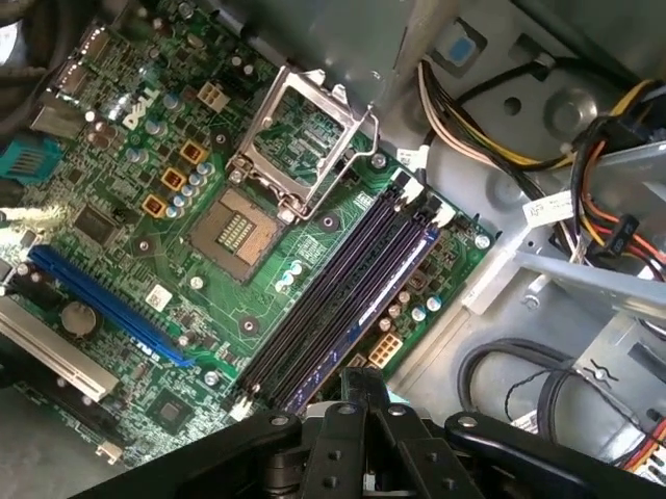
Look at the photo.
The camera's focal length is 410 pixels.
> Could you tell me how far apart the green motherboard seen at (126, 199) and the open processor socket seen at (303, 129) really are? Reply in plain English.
My estimate is 10.8cm.
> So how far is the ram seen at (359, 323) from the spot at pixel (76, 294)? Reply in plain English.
Approximately 16.6cm.
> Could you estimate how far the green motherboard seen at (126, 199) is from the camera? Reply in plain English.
It's 23.3cm away.
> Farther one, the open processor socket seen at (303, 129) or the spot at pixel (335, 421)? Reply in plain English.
The open processor socket seen at (303, 129) is further.
